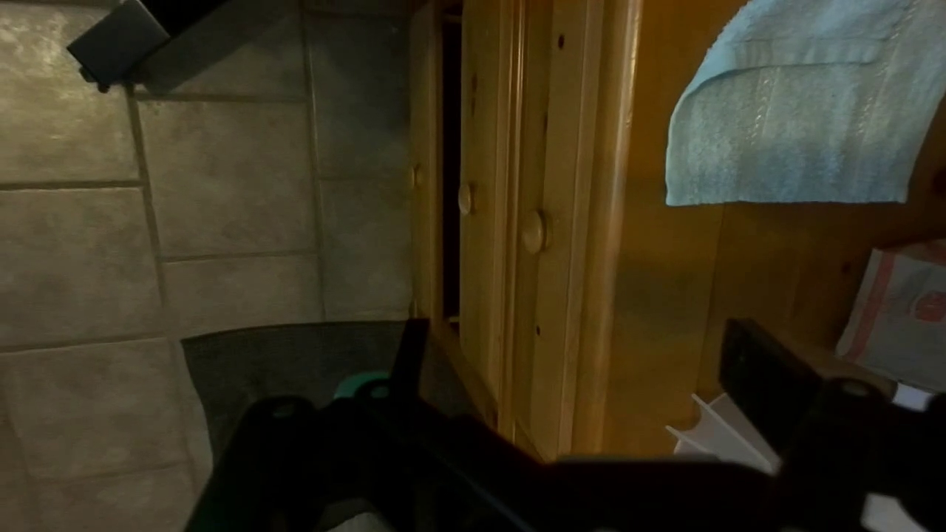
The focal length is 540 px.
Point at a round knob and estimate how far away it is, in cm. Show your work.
Location: (533, 222)
Edges: (534, 210), (534, 253)
Span in pixels = 253 − 210 = 43 px
Physical span ≈ 4.3 cm
Depth = focal length × physical span ÷ span in pixels = 540 × 4.3 ÷ 43 = 54.0 cm
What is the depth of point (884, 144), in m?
0.399
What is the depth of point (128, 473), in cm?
121.2
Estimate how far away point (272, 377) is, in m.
1.233
